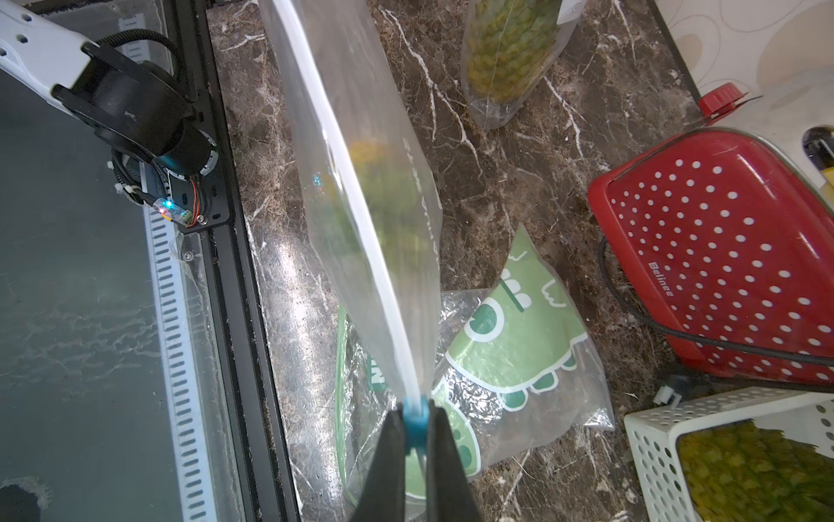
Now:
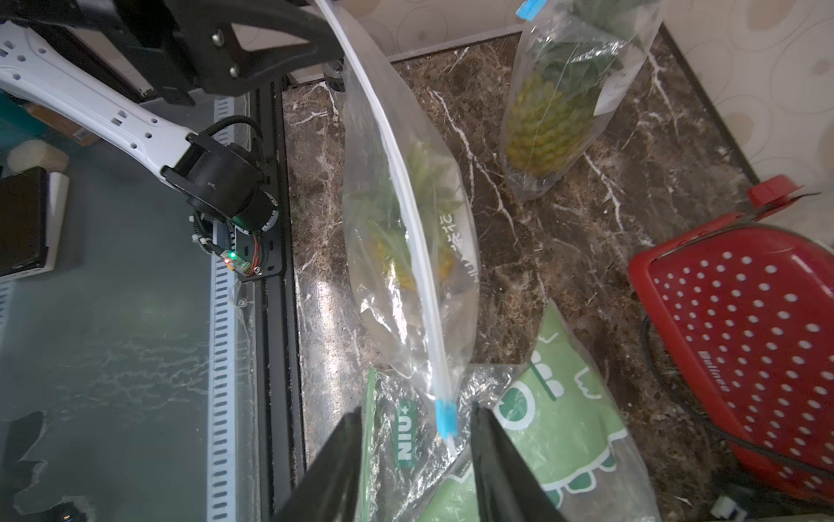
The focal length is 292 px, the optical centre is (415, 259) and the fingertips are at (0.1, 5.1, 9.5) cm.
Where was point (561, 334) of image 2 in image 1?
[530, 252]
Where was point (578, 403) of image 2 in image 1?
[544, 312]
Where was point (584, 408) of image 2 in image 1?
[550, 316]
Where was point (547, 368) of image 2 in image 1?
[516, 283]
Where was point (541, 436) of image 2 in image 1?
[509, 345]
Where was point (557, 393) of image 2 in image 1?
[525, 304]
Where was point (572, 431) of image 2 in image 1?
[538, 338]
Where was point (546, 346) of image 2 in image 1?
[515, 264]
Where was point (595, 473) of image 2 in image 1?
[557, 373]
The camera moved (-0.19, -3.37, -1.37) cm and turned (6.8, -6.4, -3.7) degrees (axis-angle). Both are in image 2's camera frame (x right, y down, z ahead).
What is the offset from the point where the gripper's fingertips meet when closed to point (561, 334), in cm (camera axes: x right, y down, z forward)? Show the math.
Match in image 1: (530, 252)
Lens distortion: small, but non-square pixels can throw off triangulation
Estimated depth: about 31.3 cm
Right of the camera: about 15.6 cm
Down from the camera: about 7.5 cm
Offset = (right, down, depth) - fingertips = (15.6, 7.5, 31.3) - (0.1, 5.1, 9.5) = (15.5, 2.4, 21.8) cm
Would closing now pinch that exact spot? no
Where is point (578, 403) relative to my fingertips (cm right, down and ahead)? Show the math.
Match in image 1: (544, 312)
Lens distortion: small, but non-square pixels can throw off triangulation
Estimated depth: about 27.7 cm
Right of the camera: about 15.4 cm
Down from the camera: about 12.8 cm
Offset = (right, down, depth) - fingertips = (15.4, 12.8, 27.7) - (0.1, 5.1, 9.5) = (15.3, 7.7, 18.2) cm
Would closing now pinch that exact spot? no
